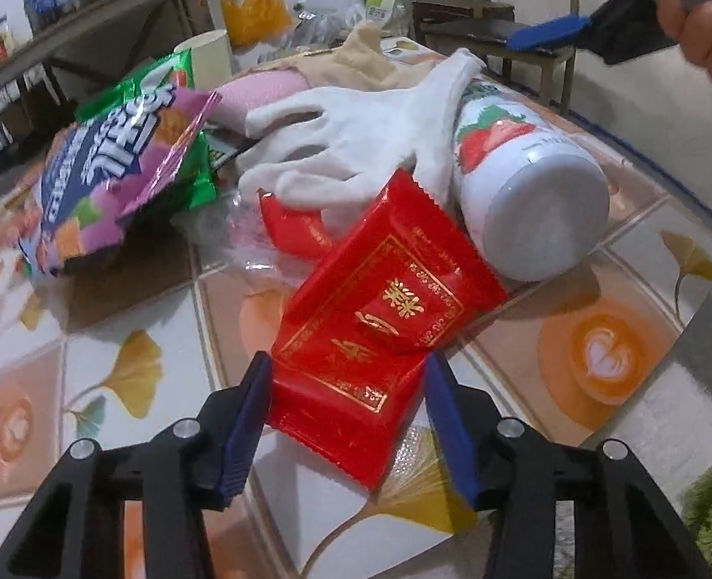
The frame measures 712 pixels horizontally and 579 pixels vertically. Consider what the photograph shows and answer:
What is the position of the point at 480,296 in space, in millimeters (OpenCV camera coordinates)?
(50, 3, 142)

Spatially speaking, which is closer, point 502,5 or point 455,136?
point 455,136

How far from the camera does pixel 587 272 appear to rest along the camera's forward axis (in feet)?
0.524

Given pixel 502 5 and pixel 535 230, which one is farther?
pixel 502 5

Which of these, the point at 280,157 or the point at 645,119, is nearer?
the point at 280,157

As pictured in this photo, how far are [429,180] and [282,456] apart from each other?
5.32 inches

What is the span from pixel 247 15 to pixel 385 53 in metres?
1.443

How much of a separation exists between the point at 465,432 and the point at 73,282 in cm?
26.4

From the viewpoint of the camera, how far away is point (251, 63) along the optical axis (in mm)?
1443

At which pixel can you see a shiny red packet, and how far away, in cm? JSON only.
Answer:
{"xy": [379, 332], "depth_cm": 13.4}

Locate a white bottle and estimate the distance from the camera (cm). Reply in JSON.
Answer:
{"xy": [522, 188], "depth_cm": 12.2}

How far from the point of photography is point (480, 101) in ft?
0.531

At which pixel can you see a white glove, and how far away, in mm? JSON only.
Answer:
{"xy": [349, 140], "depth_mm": 208}

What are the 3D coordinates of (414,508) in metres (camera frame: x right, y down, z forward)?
(0.020, 0.074, 0.107)

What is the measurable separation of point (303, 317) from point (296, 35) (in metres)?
1.606

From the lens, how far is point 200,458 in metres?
0.071

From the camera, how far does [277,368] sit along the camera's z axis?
122 mm

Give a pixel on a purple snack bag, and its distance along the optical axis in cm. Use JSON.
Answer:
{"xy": [109, 176], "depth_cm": 15.0}

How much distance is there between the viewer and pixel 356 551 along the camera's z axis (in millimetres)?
99

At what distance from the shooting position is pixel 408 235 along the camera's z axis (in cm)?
13.7

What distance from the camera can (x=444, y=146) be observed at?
0.161 m
